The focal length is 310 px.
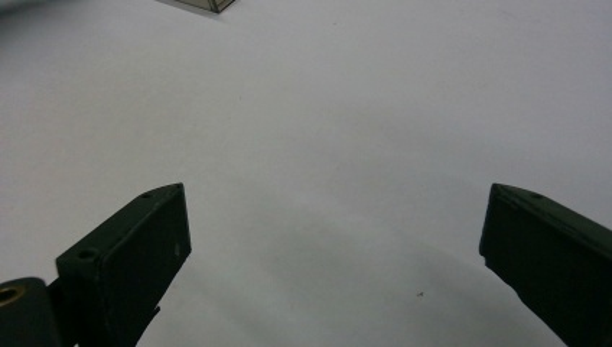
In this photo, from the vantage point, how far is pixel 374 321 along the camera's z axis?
10.8cm

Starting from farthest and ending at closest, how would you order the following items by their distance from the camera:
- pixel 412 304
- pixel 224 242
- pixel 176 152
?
1. pixel 176 152
2. pixel 224 242
3. pixel 412 304

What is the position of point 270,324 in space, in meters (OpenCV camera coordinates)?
(-0.012, 0.054, 0.111)

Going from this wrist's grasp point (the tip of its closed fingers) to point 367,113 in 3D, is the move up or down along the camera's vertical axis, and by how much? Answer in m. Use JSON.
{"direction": "up", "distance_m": 0.038}

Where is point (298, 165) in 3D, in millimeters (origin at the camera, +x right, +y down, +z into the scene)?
(-4, -4, 149)

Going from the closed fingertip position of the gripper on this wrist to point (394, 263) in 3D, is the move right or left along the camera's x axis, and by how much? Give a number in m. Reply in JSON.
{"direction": "right", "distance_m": 0.025}

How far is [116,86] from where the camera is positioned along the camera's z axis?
19.7 centimetres

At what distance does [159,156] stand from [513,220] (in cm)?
15.2

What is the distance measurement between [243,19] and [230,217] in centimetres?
15.9

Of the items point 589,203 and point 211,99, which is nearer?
point 589,203

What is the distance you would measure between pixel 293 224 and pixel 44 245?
0.111 meters

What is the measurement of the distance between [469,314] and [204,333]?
0.093m

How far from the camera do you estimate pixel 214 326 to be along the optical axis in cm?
11.2

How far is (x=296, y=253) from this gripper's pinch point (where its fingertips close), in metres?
0.031

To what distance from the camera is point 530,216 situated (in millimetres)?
71

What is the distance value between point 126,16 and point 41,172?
15.0cm

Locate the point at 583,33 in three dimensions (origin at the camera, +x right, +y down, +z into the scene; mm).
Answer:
(163, -82, 183)

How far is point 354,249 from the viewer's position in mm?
124

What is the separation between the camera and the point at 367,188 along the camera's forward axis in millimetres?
138

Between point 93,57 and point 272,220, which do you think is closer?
point 272,220

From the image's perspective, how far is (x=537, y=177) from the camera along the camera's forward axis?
13.4 centimetres

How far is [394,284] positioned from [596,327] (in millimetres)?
60

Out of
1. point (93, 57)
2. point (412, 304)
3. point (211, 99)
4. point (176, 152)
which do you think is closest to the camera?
point (412, 304)

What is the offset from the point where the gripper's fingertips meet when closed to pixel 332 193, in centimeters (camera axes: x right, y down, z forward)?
(0.3, 0.2, 2.6)

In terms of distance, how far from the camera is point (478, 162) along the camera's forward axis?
0.141 m

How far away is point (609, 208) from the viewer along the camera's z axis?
0.404ft

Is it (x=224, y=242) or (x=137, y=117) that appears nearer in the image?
(x=224, y=242)
